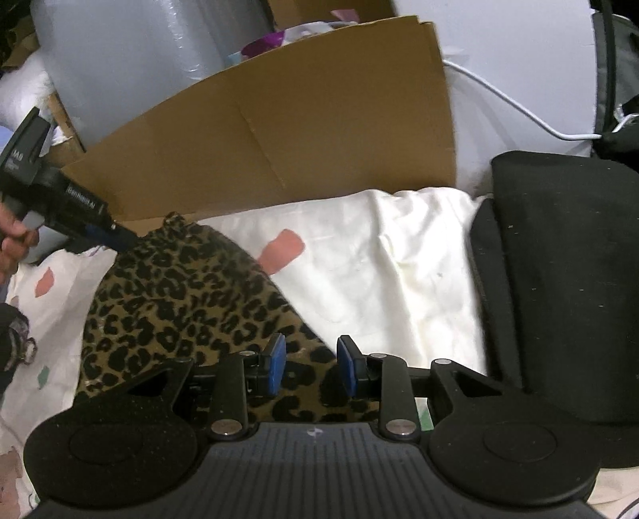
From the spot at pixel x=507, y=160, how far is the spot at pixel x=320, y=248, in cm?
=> 23.3 centimeters
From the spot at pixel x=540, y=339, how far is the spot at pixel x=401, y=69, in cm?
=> 26.0 centimeters
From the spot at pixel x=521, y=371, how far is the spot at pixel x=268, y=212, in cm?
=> 34.6 centimeters
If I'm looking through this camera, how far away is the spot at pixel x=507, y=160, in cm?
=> 26.3 centimeters
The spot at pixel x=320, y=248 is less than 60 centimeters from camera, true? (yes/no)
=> yes
